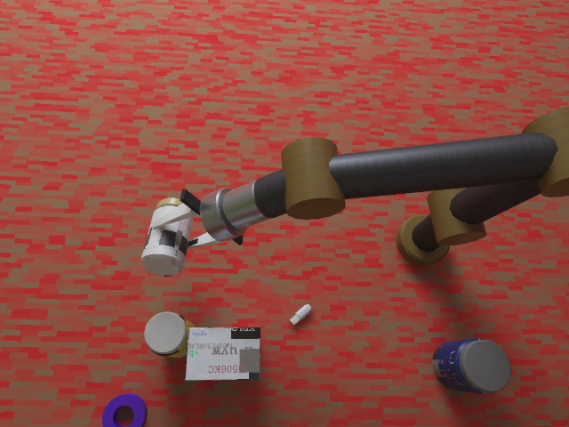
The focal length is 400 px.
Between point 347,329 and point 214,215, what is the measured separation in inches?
13.44

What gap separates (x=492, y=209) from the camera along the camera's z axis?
54.9 cm

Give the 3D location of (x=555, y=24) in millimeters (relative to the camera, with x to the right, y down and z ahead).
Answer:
(687, -479, 1019)

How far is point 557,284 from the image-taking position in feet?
2.531

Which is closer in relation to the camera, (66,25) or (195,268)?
(195,268)

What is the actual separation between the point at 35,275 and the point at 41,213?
0.379 ft

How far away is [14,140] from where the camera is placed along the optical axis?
0.793 m

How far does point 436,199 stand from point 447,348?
248 mm

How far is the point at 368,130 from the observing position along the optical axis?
864mm

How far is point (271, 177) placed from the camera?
0.503 metres

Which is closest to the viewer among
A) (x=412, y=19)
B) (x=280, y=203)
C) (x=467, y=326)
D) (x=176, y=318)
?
(x=280, y=203)

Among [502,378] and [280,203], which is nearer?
[280,203]

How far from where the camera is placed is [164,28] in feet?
3.021

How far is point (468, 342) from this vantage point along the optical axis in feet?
2.054

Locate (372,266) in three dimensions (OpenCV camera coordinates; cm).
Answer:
(16.7, 10.0, 75.7)

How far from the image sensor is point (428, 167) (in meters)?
0.454

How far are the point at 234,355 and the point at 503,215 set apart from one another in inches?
24.12
